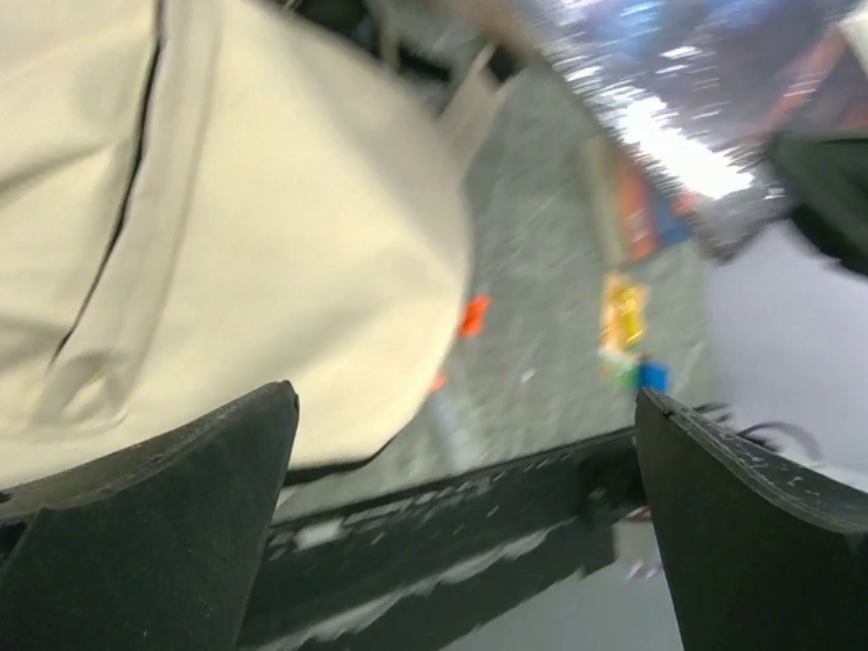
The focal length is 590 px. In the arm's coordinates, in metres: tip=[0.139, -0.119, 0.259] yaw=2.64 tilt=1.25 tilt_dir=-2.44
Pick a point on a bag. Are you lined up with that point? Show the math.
Bag: at (191, 217)
Spot straight below the gripper: (143, 419)
Gap right in the picture ~ -0.007 m, after correcting for the viewing angle (in raw pixels, the point is right of the landing spot)
Gap up in the picture ~ 0.099 m
Picture right, in the arm's axes = (cos(yaw), sin(yaw)) = (cos(2.64), sin(2.64)) = (-0.877, 0.481)
Picture up, in the arm's axes = (-sin(yaw), cos(yaw)) = (-0.481, -0.877)
Move = gap right * picture right + gap up * picture up = -0.007 * (-0.877, 0.481) + 0.099 * (-0.481, -0.877) = (-0.041, -0.090) m
New position = tip + move = (0.139, -0.119) + (-0.041, -0.090) = (0.098, -0.209) m
Length of the move = sqrt((-0.041)**2 + (-0.090)**2) = 0.099 m
Lined up (within 0.02 m)? 0.099 >= 0.02, so no
